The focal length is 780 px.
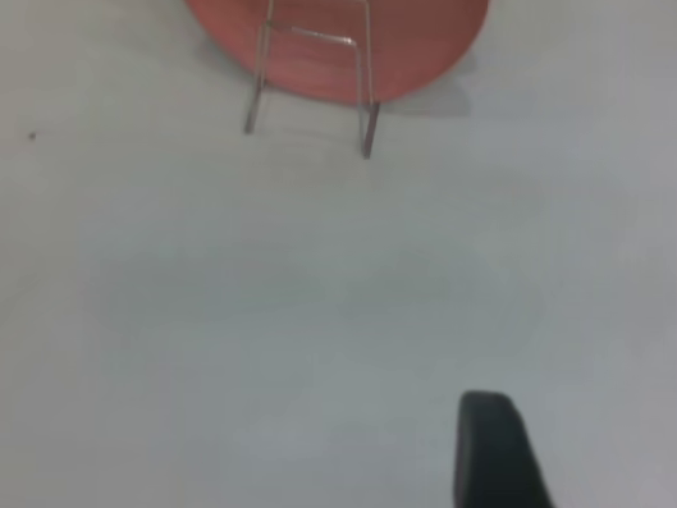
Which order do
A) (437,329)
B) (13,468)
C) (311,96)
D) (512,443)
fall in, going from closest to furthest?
(512,443)
(13,468)
(437,329)
(311,96)

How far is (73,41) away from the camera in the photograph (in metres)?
0.570

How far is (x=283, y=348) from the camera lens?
0.471 meters

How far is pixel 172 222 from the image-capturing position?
1.662 ft

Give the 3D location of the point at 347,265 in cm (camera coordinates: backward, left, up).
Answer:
(-49.9, -0.6, -0.7)

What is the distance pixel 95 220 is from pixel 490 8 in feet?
1.107

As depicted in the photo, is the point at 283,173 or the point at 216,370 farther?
the point at 283,173

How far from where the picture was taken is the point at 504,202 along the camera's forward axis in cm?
52.6

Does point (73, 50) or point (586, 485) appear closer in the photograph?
point (586, 485)

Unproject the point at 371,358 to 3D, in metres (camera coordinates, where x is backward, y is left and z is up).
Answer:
(-0.472, -0.020, -0.064)

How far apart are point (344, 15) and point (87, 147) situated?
0.648ft

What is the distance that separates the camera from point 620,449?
0.456 m

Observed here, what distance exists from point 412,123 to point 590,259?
15.2cm

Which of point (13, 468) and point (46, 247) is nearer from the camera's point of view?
point (13, 468)

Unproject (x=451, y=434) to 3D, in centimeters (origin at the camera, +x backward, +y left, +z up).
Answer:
(-45.4, -6.5, -10.5)

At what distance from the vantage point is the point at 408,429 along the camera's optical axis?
0.454 metres

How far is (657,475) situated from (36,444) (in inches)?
13.84

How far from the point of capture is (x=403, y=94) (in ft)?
1.745

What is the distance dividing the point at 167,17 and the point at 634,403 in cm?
42.0

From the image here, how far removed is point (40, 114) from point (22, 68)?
4.4 centimetres

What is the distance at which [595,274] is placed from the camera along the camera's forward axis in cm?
50.6

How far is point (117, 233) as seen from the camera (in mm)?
501

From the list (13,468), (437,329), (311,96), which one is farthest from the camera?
(311,96)
